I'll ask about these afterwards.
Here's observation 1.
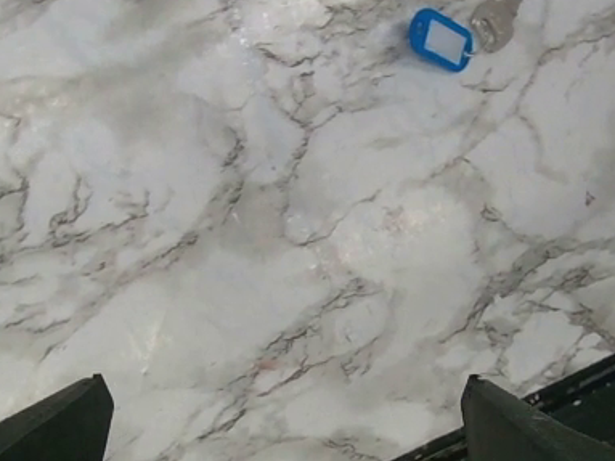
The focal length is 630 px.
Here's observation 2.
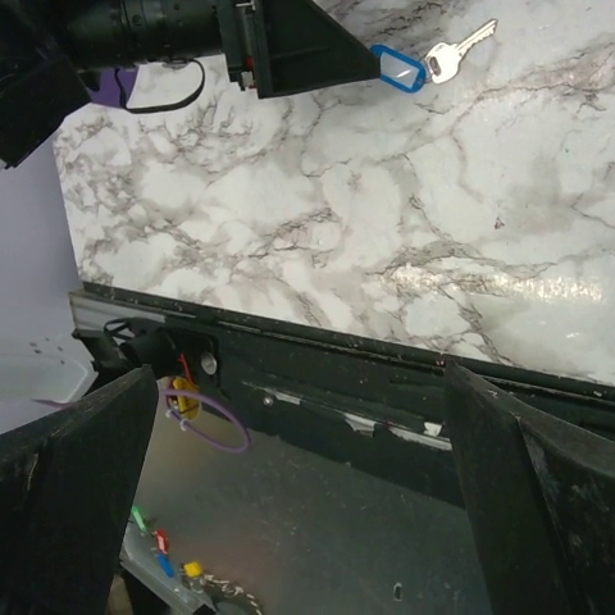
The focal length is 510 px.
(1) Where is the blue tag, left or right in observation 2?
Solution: right
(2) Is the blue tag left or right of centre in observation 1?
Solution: right
